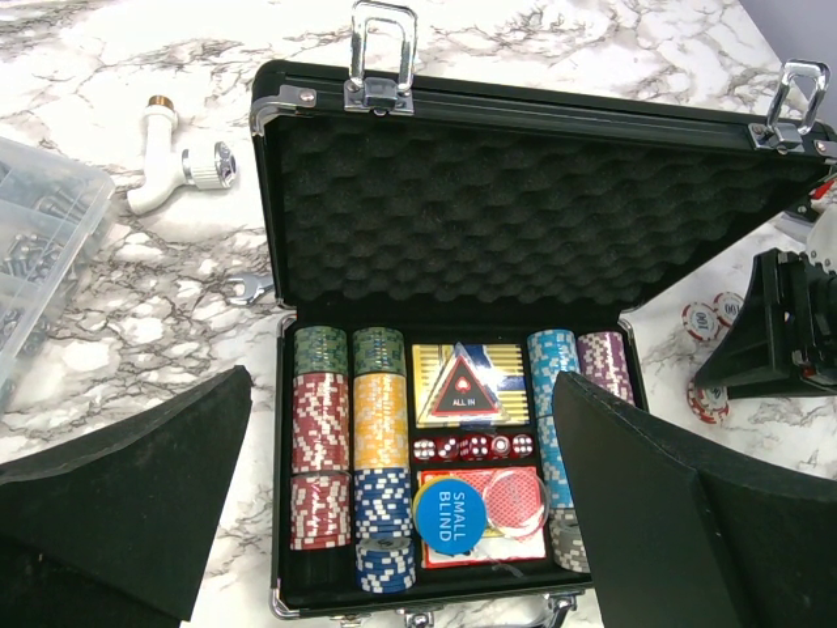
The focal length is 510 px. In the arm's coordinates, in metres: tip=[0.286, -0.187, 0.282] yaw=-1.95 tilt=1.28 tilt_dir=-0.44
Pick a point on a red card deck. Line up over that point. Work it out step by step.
Red card deck: pixel (504, 504)
Where the gripper would land: (345, 470)
Offset right in the image ≈ 0.118 m
Offset up in the image ≈ -0.021 m
Image right, in the arm's axes = (cos(yaw), sin(yaw)) = (cos(-1.95), sin(-1.95)) = (-0.370, -0.929)
Image up, in the arm's axes = (-sin(yaw), cos(yaw)) = (0.929, -0.370)
Move = offset right * image right + offset up * image up = 0.118 * (-0.370, -0.929) + (-0.021) * (0.929, -0.370) = (-0.063, -0.102) m
Goal = tip + move = (0.286, -0.187) + (-0.063, -0.102) = (0.223, -0.289) m
Distance to move = sqrt((-0.063)^2 + (-0.102)^2) = 0.120 m
Lined up to begin with (within 0.02 m)? 0.120 >= 0.02, so no
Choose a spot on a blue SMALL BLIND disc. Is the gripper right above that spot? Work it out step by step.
Blue SMALL BLIND disc: pixel (445, 512)
Where the gripper would land: (345, 470)
Offset right in the image ≈ 0.071 m
Offset up in the image ≈ -0.027 m
Image right, in the arm's axes = (cos(yaw), sin(yaw)) = (cos(-1.95), sin(-1.95)) = (-0.370, -0.929)
Image up, in the arm's axes = (-sin(yaw), cos(yaw)) = (0.929, -0.370)
Move = offset right * image right + offset up * image up = 0.071 * (-0.370, -0.929) + (-0.027) * (0.929, -0.370) = (-0.051, -0.056) m
Goal = tip + move = (0.286, -0.187) + (-0.051, -0.056) = (0.235, -0.243) m
Distance to move = sqrt((-0.051)^2 + (-0.056)^2) = 0.076 m
Lined up (within 0.02 m)? 0.076 >= 0.02, so no
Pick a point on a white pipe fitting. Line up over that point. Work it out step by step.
White pipe fitting: pixel (171, 157)
Where the gripper would land: (345, 470)
Offset right in the image ≈ -0.158 m
Offset up in the image ≈ 0.250 m
Image right, in the arm's axes = (cos(yaw), sin(yaw)) = (cos(-1.95), sin(-1.95)) = (-0.370, -0.929)
Image up, in the arm's axes = (-sin(yaw), cos(yaw)) = (0.929, -0.370)
Move = offset right * image right + offset up * image up = -0.158 * (-0.370, -0.929) + 0.250 * (0.929, -0.370) = (0.291, 0.054) m
Goal = tip + move = (0.286, -0.187) + (0.291, 0.054) = (0.577, -0.133) m
Distance to move = sqrt(0.291^2 + 0.054^2) = 0.296 m
Lined up to begin with (within 0.02 m)? 0.296 >= 0.02, so no
